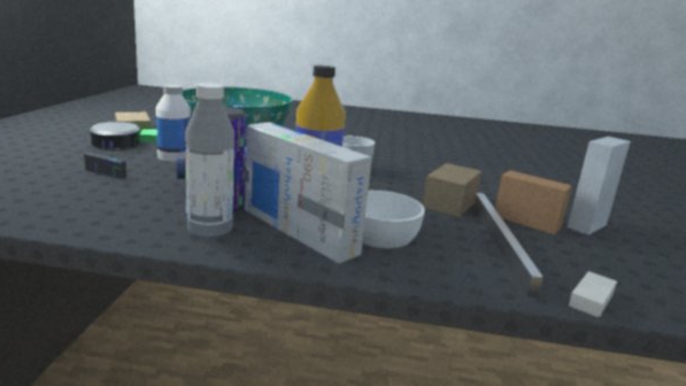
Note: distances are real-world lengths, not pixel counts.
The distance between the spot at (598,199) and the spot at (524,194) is 9.2 cm.
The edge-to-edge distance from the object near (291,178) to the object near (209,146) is 3.8 cm.
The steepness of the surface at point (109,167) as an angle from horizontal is 89°.
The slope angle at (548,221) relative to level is 90°.
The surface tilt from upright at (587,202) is 0°.
